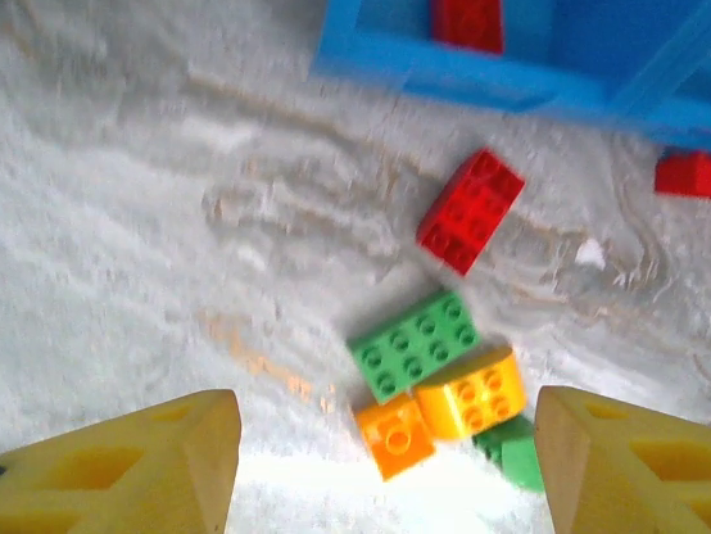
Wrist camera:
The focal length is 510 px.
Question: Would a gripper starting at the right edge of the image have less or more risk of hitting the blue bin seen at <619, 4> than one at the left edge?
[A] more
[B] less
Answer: A

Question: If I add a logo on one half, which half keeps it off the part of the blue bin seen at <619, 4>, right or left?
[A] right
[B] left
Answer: B

